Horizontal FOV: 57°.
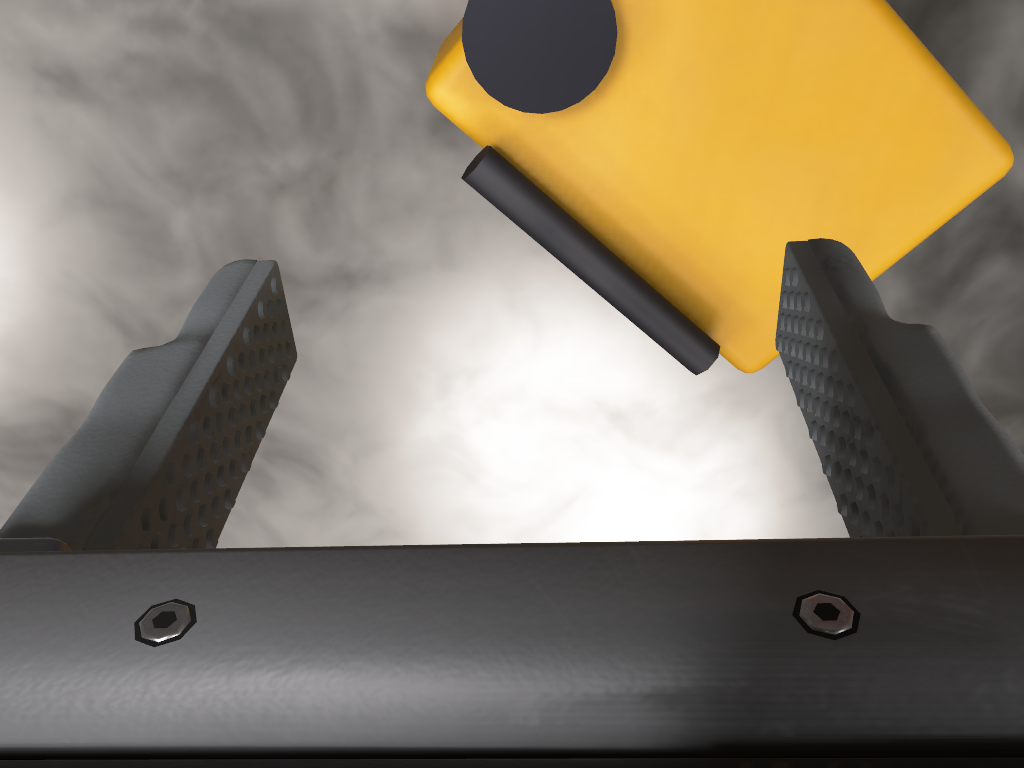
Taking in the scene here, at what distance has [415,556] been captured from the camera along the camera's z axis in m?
0.078

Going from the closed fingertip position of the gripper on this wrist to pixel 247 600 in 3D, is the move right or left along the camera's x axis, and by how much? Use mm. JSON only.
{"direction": "left", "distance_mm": 24}

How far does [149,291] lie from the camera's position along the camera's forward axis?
0.447m

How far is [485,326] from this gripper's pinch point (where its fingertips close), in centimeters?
28.8

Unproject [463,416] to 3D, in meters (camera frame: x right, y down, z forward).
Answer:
(-0.025, 0.017, 0.480)

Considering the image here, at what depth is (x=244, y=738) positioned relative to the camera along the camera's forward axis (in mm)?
64

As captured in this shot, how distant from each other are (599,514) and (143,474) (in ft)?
1.365

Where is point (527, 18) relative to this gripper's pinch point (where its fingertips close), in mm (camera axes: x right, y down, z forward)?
(2, -102, 136)

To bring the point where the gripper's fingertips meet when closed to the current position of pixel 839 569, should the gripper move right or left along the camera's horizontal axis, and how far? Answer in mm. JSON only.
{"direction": "right", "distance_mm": 23}

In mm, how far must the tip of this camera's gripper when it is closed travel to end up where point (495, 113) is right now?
189

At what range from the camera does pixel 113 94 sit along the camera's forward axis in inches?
15.58

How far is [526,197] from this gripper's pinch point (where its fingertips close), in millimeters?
177

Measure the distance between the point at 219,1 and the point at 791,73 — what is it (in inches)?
8.77

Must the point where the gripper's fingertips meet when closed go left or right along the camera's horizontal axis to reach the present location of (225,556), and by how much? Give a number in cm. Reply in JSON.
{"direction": "left", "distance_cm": 2.7}

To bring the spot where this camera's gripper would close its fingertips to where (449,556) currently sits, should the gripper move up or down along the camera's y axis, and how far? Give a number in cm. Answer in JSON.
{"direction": "down", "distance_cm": 2.9}

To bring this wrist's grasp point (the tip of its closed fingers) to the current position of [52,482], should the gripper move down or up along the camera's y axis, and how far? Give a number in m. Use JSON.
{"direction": "down", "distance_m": 0.026}

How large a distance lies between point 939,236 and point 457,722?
0.412m

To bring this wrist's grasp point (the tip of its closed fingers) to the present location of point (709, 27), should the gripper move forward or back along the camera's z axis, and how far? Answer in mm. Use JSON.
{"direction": "forward", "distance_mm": 152}

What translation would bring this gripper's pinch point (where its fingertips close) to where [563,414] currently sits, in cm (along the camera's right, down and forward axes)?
(2.3, 3.0, 31.4)

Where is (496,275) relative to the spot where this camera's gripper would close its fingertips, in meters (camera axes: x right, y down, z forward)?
(-0.010, -0.036, 0.272)
